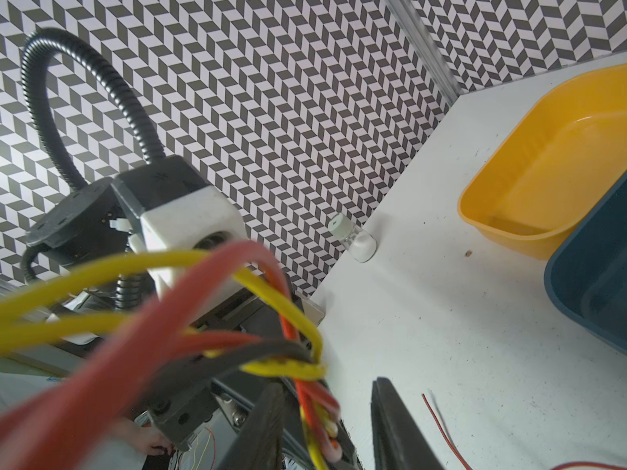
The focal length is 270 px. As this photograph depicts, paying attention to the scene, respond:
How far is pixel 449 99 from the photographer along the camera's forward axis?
31.10 inches

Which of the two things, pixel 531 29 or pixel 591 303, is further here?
pixel 531 29

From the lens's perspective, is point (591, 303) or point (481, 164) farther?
point (481, 164)

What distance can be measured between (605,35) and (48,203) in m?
1.058

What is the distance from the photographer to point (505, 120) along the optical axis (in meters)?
0.577

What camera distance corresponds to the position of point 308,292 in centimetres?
79.2

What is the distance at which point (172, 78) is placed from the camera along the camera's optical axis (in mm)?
563

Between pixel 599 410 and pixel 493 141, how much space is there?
1.558ft

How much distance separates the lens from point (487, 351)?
345 millimetres

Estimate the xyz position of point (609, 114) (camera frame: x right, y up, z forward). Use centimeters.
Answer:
(42.1, 16.2, 39.2)

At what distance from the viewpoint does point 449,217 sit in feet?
1.756

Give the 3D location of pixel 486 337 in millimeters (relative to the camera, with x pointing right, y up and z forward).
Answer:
(225, -125, 354)

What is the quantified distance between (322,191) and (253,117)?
0.247 m

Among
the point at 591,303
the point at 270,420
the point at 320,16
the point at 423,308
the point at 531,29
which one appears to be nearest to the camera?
the point at 270,420

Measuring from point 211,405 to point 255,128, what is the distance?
60.6 cm

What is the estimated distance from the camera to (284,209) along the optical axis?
717mm

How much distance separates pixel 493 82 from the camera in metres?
0.667

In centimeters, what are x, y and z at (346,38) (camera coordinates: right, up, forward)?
(8.1, 45.2, 66.4)

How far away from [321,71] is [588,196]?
0.561m

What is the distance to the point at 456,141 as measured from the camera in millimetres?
678

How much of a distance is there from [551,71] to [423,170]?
29.2 cm

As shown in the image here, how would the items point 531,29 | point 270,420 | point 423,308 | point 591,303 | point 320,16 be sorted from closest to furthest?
point 270,420 < point 591,303 < point 423,308 < point 531,29 < point 320,16

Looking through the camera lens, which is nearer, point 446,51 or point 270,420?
point 270,420
